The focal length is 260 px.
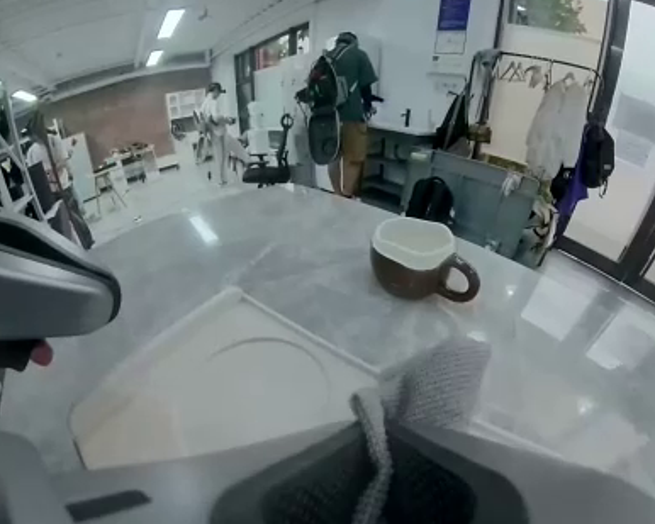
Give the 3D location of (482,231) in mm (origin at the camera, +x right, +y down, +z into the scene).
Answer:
(1176, -262, 1748)

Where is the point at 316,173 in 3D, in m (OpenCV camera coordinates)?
(-0.149, -1.066, 3.099)

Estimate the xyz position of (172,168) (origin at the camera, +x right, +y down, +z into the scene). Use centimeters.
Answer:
(-335.8, -202.8, 522.0)

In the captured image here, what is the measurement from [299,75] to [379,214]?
314.7 centimetres

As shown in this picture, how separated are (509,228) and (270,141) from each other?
12.881 ft

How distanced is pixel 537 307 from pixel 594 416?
0.151m

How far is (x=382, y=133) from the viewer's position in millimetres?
2303

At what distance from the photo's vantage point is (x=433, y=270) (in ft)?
0.791

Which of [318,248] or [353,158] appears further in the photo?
[353,158]

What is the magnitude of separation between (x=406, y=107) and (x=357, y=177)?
864 mm

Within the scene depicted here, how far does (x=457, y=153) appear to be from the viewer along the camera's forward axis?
6.513 ft

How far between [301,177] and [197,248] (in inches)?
122.88

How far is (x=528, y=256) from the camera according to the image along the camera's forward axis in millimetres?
1651

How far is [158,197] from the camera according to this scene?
150.12 inches

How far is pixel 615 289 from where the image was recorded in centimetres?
131.9

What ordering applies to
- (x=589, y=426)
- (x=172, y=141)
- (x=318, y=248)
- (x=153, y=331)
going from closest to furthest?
1. (x=589, y=426)
2. (x=153, y=331)
3. (x=318, y=248)
4. (x=172, y=141)

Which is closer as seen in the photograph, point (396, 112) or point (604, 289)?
point (604, 289)

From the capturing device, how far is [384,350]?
223 millimetres

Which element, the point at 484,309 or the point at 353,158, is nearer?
the point at 484,309

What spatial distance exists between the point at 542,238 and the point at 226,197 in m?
2.046

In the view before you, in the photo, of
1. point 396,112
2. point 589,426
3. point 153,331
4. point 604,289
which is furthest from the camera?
point 396,112

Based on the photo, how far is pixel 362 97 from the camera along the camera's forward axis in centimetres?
193.4

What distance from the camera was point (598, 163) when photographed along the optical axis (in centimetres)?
113.0
